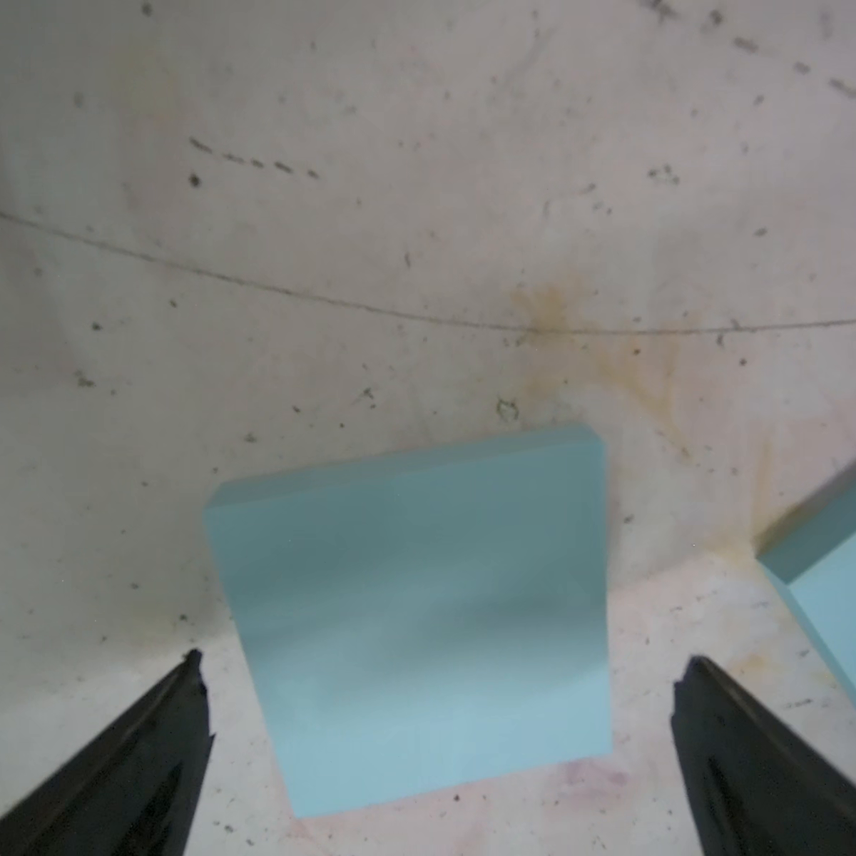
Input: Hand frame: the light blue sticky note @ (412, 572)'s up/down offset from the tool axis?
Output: 1.8 centimeters up
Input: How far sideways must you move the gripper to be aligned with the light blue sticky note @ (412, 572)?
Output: 0.7 centimeters left
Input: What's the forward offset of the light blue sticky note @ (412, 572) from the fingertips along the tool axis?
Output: 1.1 centimeters
